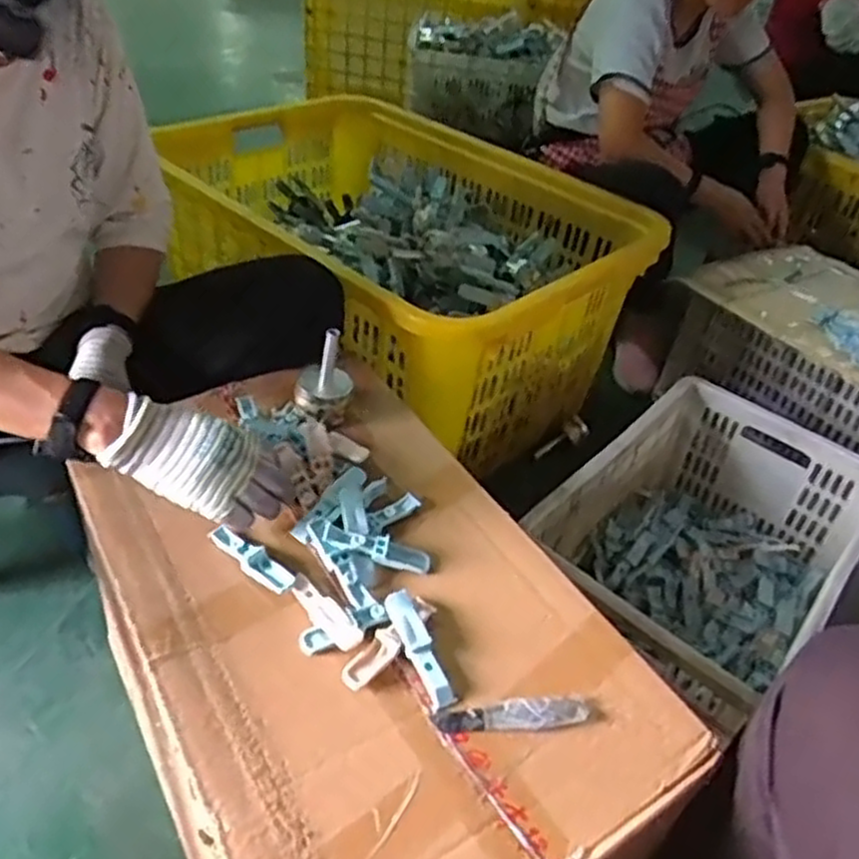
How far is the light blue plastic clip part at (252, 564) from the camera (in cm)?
68.8
